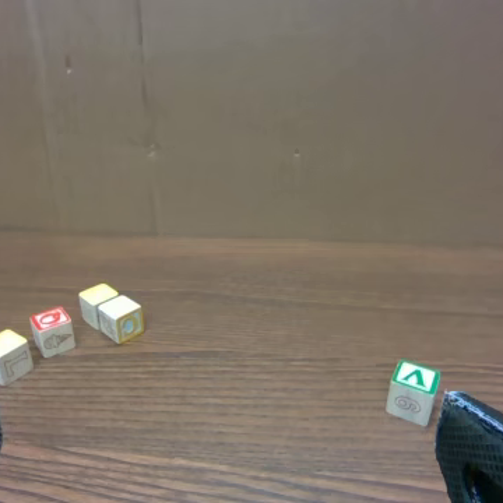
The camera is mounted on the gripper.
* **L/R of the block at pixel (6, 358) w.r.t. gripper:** Left.
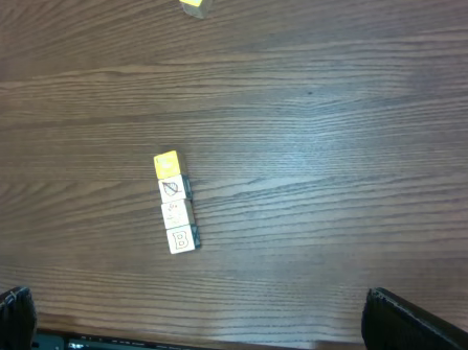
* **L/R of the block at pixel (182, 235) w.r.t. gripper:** Left.
